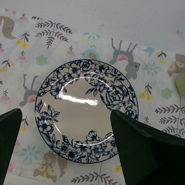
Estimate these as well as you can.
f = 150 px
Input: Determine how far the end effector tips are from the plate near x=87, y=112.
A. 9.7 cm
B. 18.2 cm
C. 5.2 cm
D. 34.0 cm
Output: B
